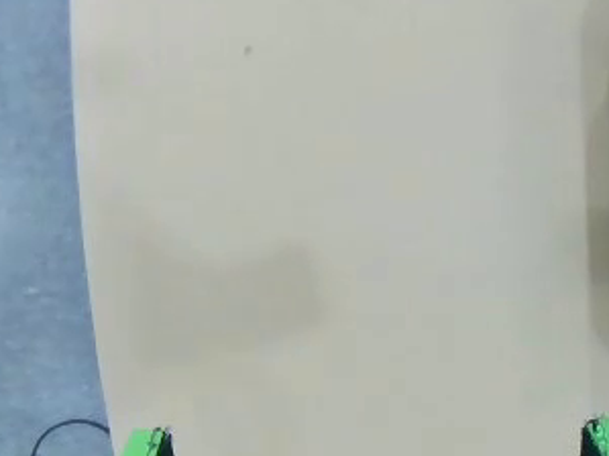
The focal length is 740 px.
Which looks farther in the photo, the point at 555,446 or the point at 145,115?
the point at 555,446

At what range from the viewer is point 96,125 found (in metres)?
0.313

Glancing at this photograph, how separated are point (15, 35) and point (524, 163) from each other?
1069 millimetres

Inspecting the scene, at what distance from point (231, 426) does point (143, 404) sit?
4.2cm

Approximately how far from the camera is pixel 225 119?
315 mm

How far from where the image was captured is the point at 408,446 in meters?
0.341

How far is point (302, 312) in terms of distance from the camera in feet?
1.079

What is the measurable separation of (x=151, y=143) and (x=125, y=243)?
0.148 feet

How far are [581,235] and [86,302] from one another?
3.376 feet

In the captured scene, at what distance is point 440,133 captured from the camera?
12.61 inches

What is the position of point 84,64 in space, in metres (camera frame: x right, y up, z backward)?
(-0.097, 0.071, -0.309)

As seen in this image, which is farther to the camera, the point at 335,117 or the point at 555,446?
the point at 555,446

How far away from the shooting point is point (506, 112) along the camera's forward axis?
0.320 meters

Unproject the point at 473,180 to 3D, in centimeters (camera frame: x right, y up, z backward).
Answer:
(7.5, 2.2, -32.4)

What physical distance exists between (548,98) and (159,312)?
0.658ft

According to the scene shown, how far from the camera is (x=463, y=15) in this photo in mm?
313

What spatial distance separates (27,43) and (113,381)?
3.256 feet

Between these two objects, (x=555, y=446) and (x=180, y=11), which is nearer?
(x=180, y=11)

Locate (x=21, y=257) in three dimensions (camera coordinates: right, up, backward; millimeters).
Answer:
(-487, -48, -1208)

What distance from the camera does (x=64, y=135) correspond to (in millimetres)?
1186

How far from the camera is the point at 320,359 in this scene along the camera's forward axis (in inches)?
13.10
